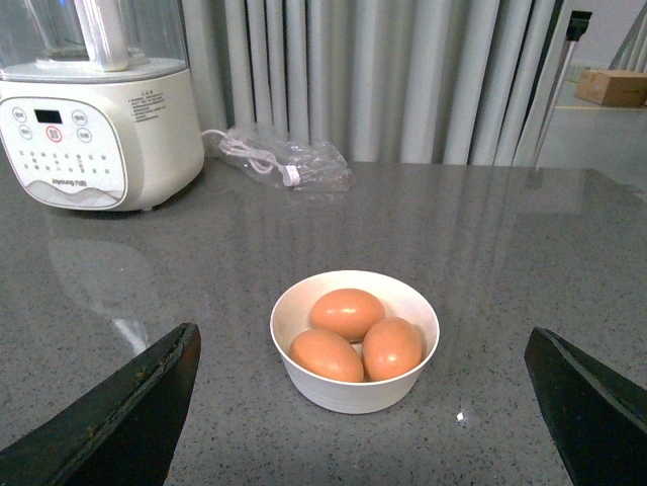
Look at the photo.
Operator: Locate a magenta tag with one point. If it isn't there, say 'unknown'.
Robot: unknown
Operator: Depth order question: does the spot at (47, 159) come after the round white bowl going away from the camera? Return a boolean. If it isn't there, say 'unknown'.
Robot: True
